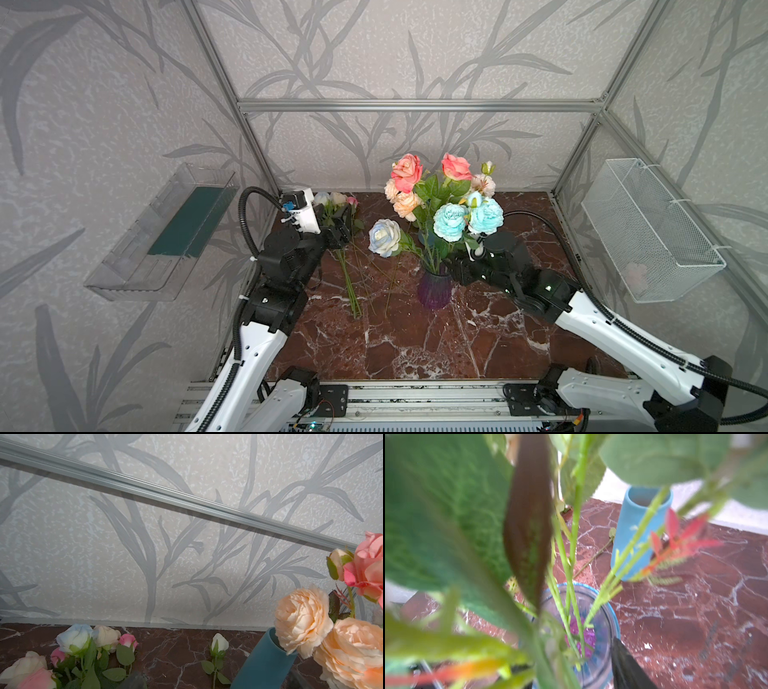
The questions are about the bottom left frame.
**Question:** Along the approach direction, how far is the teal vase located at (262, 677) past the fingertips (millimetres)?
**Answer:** 212 millimetres

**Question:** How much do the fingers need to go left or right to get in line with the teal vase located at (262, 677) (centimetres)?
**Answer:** 10.6 centimetres to the right

